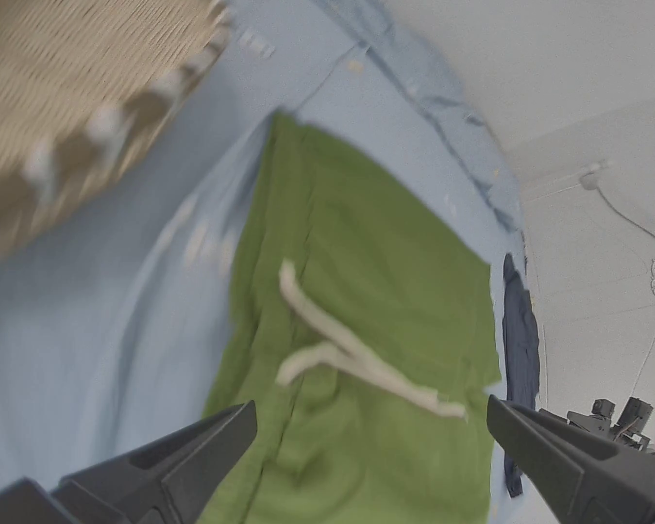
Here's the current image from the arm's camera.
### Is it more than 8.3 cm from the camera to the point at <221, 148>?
Yes.

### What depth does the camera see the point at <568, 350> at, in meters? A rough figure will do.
Around 0.62 m.

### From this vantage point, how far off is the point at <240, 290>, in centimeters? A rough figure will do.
Around 15 cm.

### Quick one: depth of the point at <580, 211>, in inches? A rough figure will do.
Around 31 in.

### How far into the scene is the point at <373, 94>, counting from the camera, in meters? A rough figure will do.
Around 0.36 m.

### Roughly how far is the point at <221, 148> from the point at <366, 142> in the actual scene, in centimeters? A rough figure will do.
Around 19 cm.

